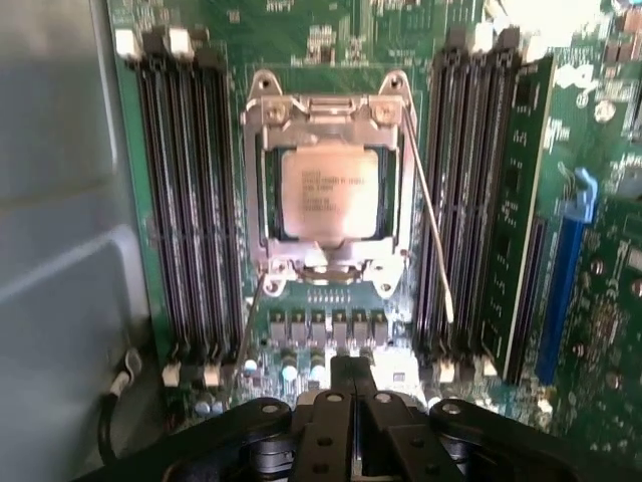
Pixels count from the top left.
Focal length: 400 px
From the camera, how far is the spot at 537,103 in meters? Reply in plain English.

About 0.147 m.

Find the depth of the spot at 93,25. I need it in meters. Reply in plain English.

Roughly 0.157 m from the viewpoint.

Depth of the spot at 543,457 from the viewer in meters? Reply in plain English.

The spot at 543,457 sits about 0.079 m away.

More than 0.1 m between the camera and the spot at 169,315? Return a boolean.

true

Need the camera-distance difference: the spot at 317,265 minus the spot at 72,90. I need it in meters. Reply in plain English.

Something like 0.045 m.

Can you see whether the spot at 444,457 or the cpu at 329,191 is farther from the camera? Reply in plain English.

That would be the cpu at 329,191.

Say how far the spot at 72,90 is from the spot at 317,265. I need it in meters. Reply in plain English.

Approximately 0.120 m.

